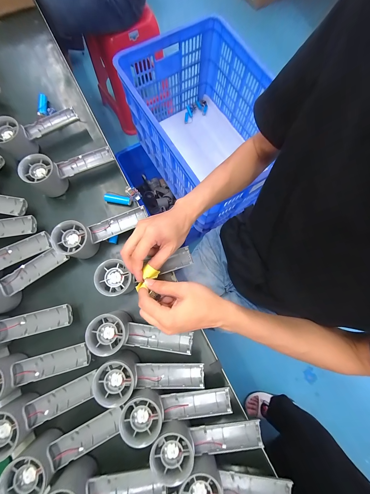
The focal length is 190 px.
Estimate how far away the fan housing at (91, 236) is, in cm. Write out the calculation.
Edge pixels: (50, 235), (146, 217)
Actual size ≈ 17.4 cm
Size in pixels = √((146 - 50)² + (235 - 217)²) = 98 px
Distance = focal length × actual size / size in pixels = 190 × 17.4 / 98 = 33.7 cm
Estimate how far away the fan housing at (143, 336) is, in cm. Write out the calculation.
Edge pixels: (84, 334), (193, 333)
Actual size ≈ 16.8 cm
Size in pixels = √((193 - 84)² + (334 - 333)²) = 109 px
Distance = focal length × actual size / size in pixels = 190 × 16.8 / 109 = 29.3 cm
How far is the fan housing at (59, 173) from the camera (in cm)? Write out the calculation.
Edge pixels: (17, 169), (114, 159)
Actual size ≈ 18.7 cm
Size in pixels = √((114 - 17)² + (169 - 159)²) = 98 px
Distance = focal length × actual size / size in pixels = 190 × 18.7 / 98 = 36.3 cm
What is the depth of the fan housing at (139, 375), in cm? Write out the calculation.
Edge pixels: (91, 388), (203, 365)
Actual size ≈ 16.9 cm
Size in pixels = √((203 - 91)² + (388 - 365)²) = 114 px
Distance = focal length × actual size / size in pixels = 190 × 16.9 / 114 = 28.2 cm
